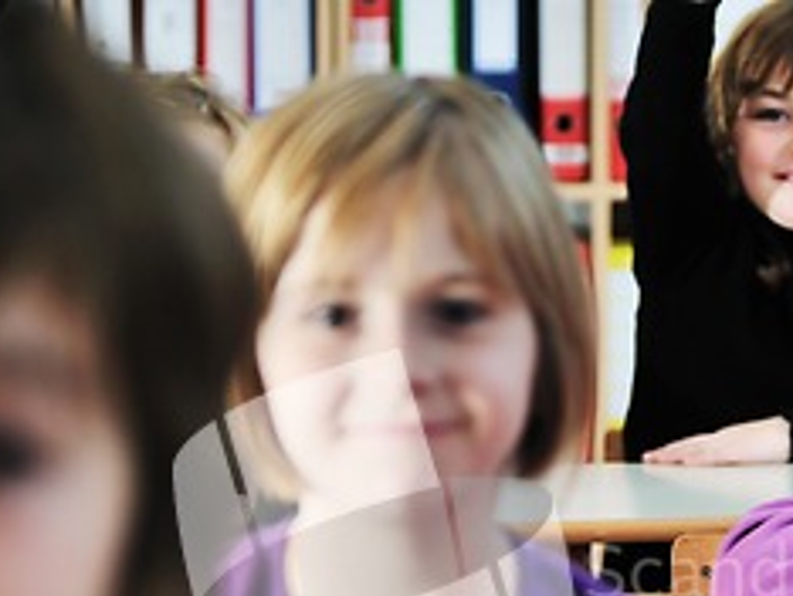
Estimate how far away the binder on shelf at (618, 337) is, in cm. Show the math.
Edge pixels: (619, 243), (618, 429)
Physical size ≈ 30.6 cm
Apparent size = √((619 - 618)² + (429 - 243)²) = 186 px
Focal length ≈ 2290 px
Distance = focal length × physical size / apparent size = 2290 × 30.6 / 186 = 376.7 cm
